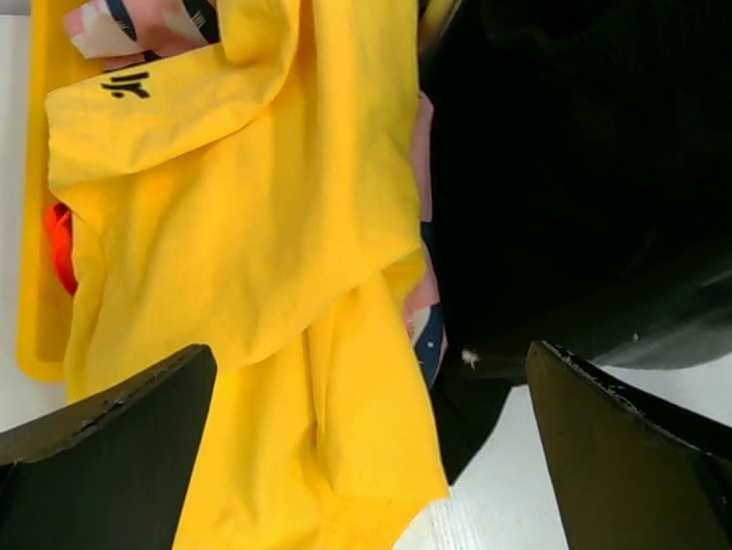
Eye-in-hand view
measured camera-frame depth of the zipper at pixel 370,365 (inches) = no zipper visible
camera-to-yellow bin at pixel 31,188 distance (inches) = 15.1
